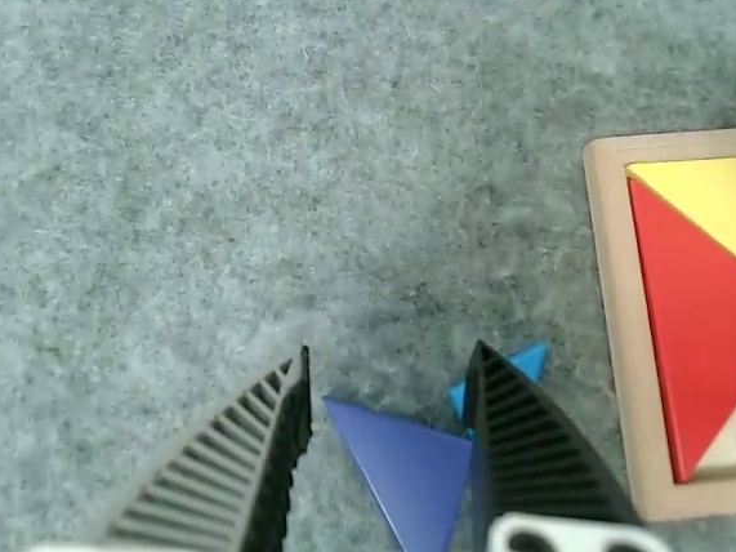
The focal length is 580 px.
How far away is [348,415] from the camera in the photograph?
0.173 meters

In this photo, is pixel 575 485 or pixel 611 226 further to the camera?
pixel 611 226

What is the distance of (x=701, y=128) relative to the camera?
19.7 centimetres

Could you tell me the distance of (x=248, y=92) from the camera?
0.194m

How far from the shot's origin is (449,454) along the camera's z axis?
0.555ft

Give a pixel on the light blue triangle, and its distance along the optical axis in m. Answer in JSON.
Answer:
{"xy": [531, 361], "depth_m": 0.179}

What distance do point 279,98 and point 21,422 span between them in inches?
4.99

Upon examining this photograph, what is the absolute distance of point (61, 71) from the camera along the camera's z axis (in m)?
0.189

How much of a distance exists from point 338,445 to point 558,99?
0.134 metres

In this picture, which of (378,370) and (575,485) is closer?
(575,485)

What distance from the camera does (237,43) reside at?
0.644ft

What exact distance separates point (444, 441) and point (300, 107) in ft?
0.380

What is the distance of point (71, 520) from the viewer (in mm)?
169

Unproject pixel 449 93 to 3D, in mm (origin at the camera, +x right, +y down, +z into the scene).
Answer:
(27, -62, 199)

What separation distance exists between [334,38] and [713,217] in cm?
13.4

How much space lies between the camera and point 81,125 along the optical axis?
18.7 cm

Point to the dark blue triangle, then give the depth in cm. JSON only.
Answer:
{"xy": [410, 485], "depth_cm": 16.7}

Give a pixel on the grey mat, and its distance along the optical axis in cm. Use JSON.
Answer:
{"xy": [223, 130], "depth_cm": 19.1}

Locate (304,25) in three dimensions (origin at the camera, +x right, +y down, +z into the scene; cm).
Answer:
(-2.1, -8.5, 19.9)

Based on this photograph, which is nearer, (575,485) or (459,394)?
(575,485)
